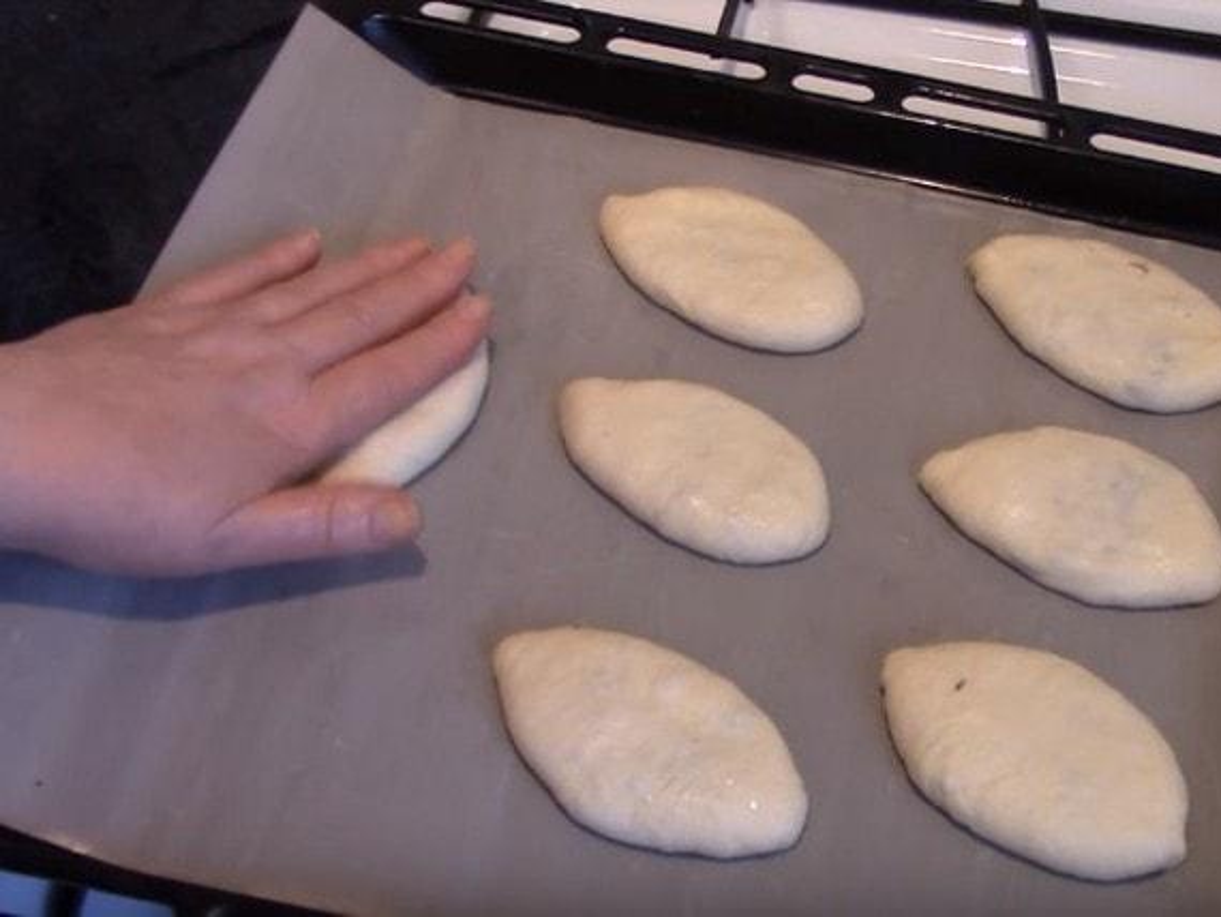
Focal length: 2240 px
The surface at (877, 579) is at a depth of 0.88 metres.
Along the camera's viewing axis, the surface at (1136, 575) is 0.87 metres out.
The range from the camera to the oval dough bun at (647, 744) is 0.82 metres.
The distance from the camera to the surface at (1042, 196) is 0.99 metres.
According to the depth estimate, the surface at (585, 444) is 0.90 metres from the camera.
